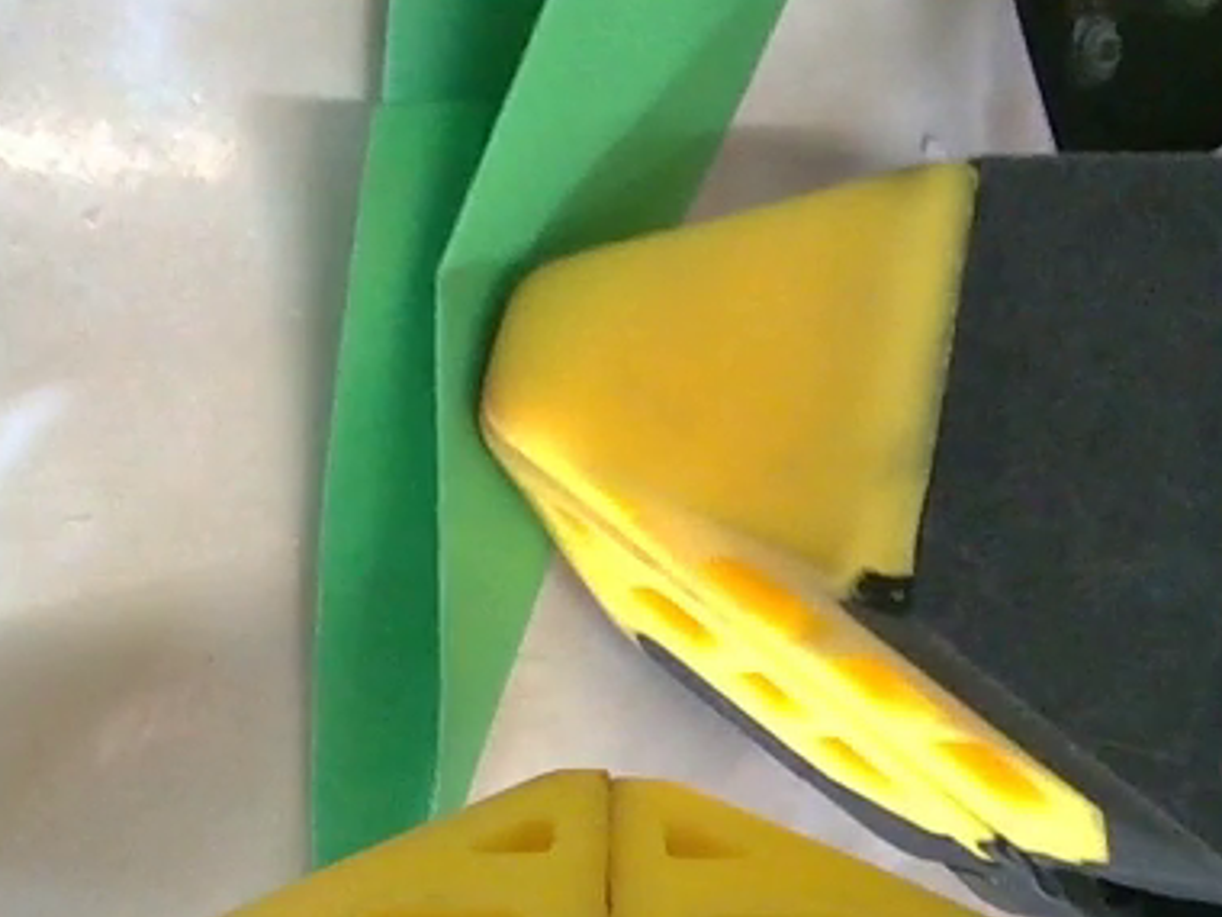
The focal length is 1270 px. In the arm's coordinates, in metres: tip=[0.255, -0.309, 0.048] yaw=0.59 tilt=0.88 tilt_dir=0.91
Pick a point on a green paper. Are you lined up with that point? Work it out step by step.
Green paper: pixel (667, 62)
Spot straight below the gripper: (352, 713)
Gap right in the image ≈ 0.028 m
Gap up in the image ≈ 0.057 m
Image right, in the arm's axes = (cos(yaw), sin(yaw)) = (cos(0.59), sin(0.59)) = (0.831, 0.556)
Image up, in the arm's axes = (-sin(yaw), cos(yaw)) = (-0.556, 0.831)
Move = gap right × image right + gap up × image up = 0.028 × (0.831, 0.556) + 0.057 × (-0.556, 0.831) = (-0.008, 0.063) m
New position = tip + move = (0.255, -0.309) + (-0.008, 0.063) = (0.247, -0.246) m
Length of the move = √((-0.008)² + 0.063²) = 0.064 m
Lined up (within 0.02 m)? 0.064 ≥ 0.02, so no
